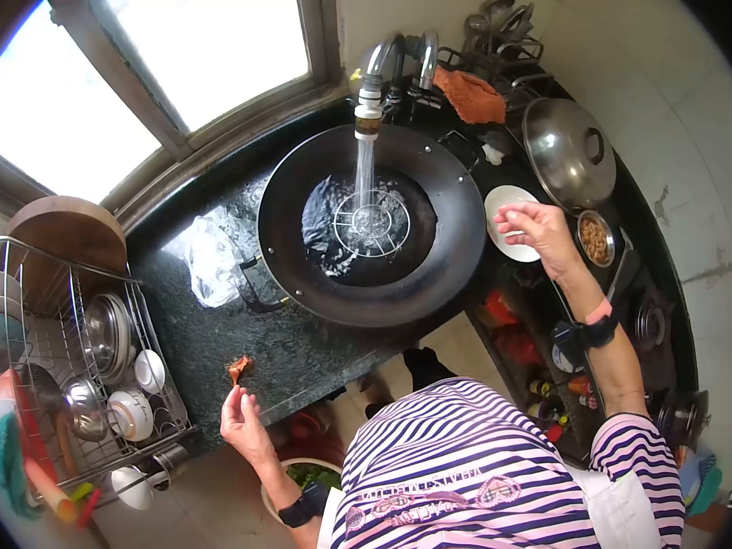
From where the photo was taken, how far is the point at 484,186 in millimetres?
633

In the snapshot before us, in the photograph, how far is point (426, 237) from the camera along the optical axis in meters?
0.61

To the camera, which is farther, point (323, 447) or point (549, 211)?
point (323, 447)

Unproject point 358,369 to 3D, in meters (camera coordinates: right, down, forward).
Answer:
(-0.015, 0.180, 0.513)

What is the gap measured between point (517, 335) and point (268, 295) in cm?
103.6

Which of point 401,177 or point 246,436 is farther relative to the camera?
point 401,177

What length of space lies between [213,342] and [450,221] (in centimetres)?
56.6

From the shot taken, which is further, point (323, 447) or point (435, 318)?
point (323, 447)

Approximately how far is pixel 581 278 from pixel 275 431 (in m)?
1.15

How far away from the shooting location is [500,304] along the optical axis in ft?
3.56

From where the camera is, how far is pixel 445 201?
1.930ft

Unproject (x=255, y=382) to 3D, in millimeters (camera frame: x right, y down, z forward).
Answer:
(-225, 218, 510)

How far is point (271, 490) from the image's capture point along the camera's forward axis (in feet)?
0.98

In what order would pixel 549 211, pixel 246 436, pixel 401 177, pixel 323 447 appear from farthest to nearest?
pixel 323 447, pixel 401 177, pixel 246 436, pixel 549 211

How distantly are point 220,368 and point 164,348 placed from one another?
169mm

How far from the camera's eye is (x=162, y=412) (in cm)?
44.3

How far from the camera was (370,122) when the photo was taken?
0.42 m

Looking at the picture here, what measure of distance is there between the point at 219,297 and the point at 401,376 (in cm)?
102.2

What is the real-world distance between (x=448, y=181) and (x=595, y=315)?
0.41m

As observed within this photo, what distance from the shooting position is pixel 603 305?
0.860 ft

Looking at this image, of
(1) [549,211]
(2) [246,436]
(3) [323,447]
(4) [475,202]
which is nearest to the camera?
(1) [549,211]

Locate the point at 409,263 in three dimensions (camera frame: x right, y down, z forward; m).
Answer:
(0.090, -0.024, 0.580)

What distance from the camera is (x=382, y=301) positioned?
524 millimetres
